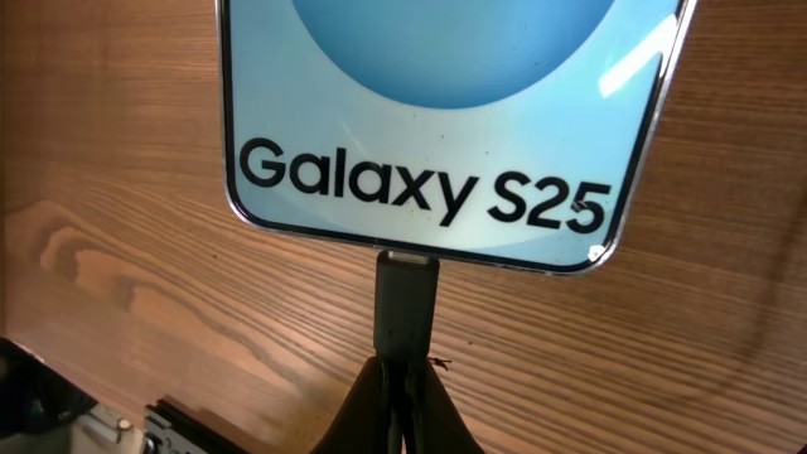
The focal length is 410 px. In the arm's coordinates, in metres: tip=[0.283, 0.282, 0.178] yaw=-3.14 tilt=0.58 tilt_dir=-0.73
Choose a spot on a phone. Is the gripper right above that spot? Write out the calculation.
Phone: pixel (441, 120)
Spot straight below the gripper: (529, 268)
Offset right in the image ≈ 0.019 m (measured in the arm's xy plane; from this camera angle, the point appears left of the landing spot)
Offset up in the image ≈ 0.052 m
Image right, in the arm's axes = (cos(yaw), sin(yaw)) = (cos(-3.14), sin(-3.14)) = (-1.000, -0.002)
Image up, in the arm's axes = (-sin(yaw), cos(yaw)) = (0.002, -1.000)
Move = offset right × image right + offset up × image up = 0.019 × (-1.000, -0.002) + 0.052 × (0.002, -1.000) = (-0.019, -0.052) m
Goal = tip + move = (0.283, 0.282) + (-0.019, -0.052) = (0.264, 0.230) m
Length of the move = √((-0.019)² + (-0.052)²) = 0.055 m
Lined up (within 0.02 m)? 0.055 ≥ 0.02, so no
